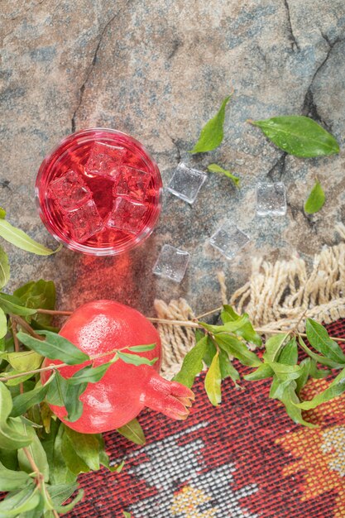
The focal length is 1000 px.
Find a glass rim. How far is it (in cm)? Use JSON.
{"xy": [81, 246], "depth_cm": 68.9}
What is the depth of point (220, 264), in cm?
71.7
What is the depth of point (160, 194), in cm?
69.5
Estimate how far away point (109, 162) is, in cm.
67.8
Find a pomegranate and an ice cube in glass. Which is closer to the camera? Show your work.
Pomegranate: at (121, 375), depth ≈ 59.8 cm
Ice cube in glass: at (69, 191), depth ≈ 67.3 cm
Depths: 59.8 < 67.3
Closer to the camera: pomegranate
